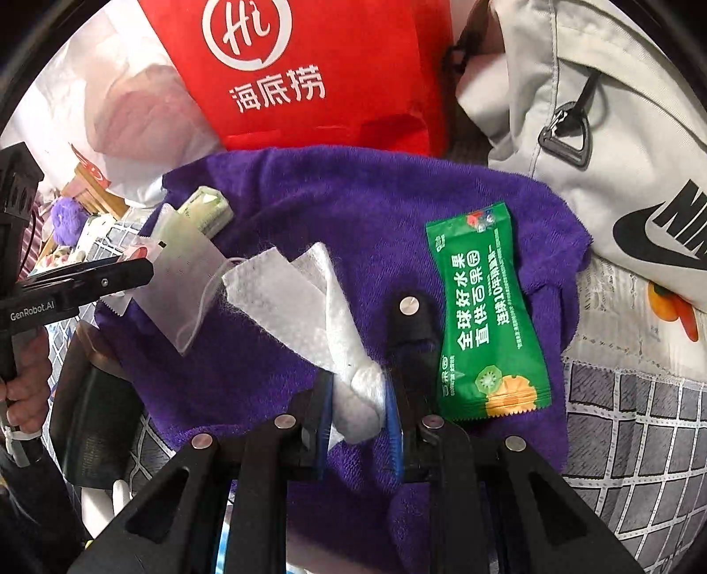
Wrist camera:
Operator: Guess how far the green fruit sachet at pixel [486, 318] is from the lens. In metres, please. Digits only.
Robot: 0.12
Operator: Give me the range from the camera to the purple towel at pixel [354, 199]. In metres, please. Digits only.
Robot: 0.19
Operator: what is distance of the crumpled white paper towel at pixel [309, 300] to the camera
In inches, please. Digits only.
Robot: 4
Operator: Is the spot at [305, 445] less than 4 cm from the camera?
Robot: No.
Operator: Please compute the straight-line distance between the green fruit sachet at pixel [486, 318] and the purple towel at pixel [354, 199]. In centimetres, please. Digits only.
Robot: 13
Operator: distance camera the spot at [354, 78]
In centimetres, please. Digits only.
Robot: 13
